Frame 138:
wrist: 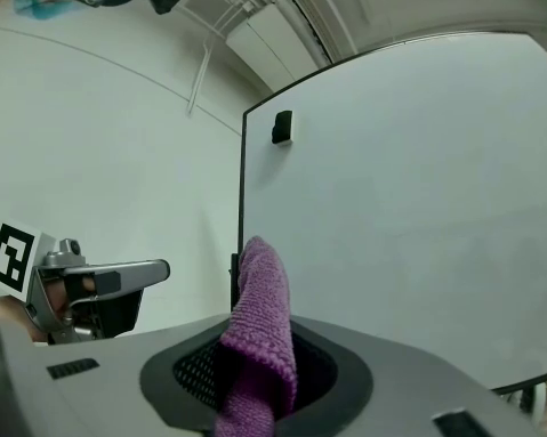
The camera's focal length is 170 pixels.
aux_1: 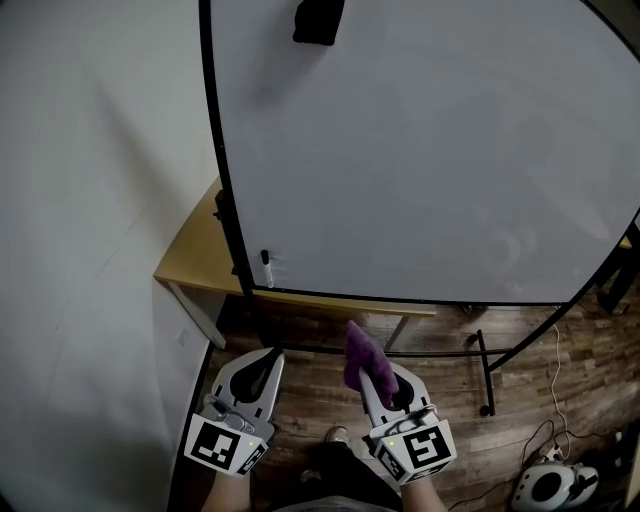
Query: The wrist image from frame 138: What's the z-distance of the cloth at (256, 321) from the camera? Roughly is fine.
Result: roughly 6 cm
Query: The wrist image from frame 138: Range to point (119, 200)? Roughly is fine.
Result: roughly 56 cm
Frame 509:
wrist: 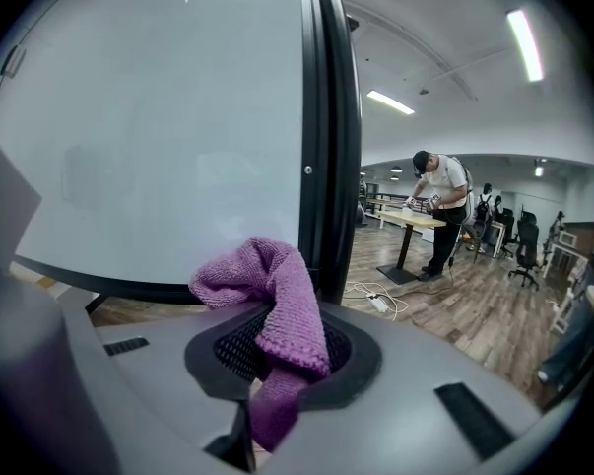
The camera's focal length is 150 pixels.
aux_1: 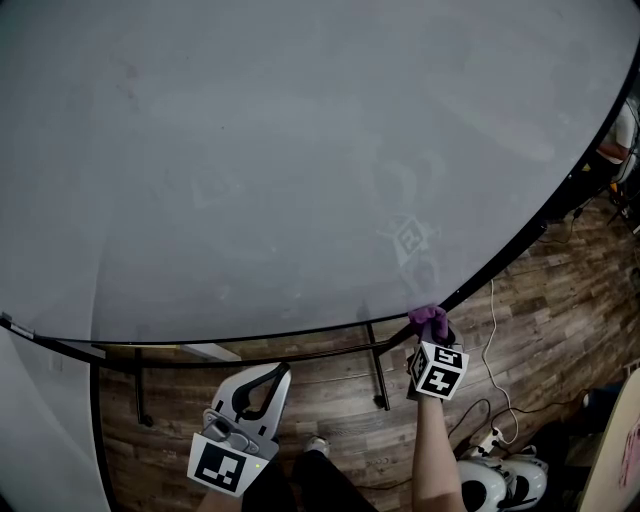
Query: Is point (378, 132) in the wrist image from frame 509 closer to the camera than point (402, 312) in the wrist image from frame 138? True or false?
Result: false
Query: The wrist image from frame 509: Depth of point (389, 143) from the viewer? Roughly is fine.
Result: roughly 333 cm
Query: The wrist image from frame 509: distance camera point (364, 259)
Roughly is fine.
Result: roughly 185 cm
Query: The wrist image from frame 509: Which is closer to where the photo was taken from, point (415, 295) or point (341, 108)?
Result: point (341, 108)
